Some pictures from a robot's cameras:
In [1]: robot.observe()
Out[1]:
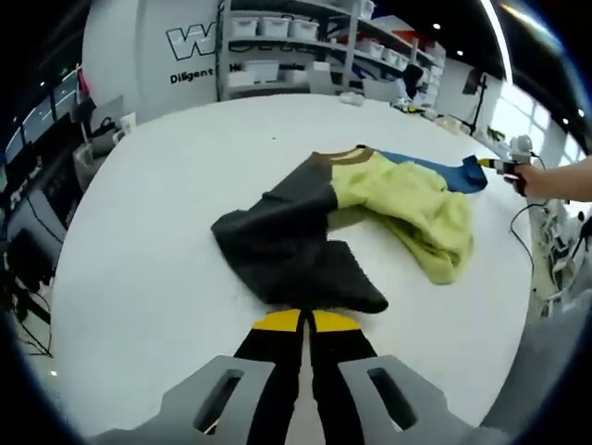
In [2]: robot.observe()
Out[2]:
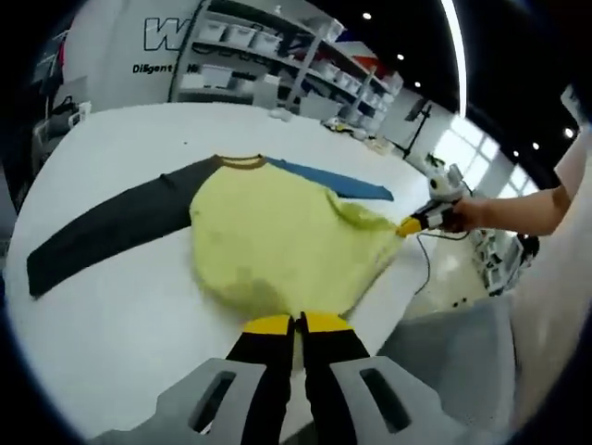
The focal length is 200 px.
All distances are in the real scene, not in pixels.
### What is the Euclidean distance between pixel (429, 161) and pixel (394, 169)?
306.2 centimetres

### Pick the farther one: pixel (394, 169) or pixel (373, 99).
Pixel (373, 99)

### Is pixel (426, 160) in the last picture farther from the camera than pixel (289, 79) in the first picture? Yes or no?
Yes

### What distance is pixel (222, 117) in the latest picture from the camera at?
68.2 centimetres

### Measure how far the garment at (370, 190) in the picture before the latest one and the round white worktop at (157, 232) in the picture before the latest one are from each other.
26.9 centimetres

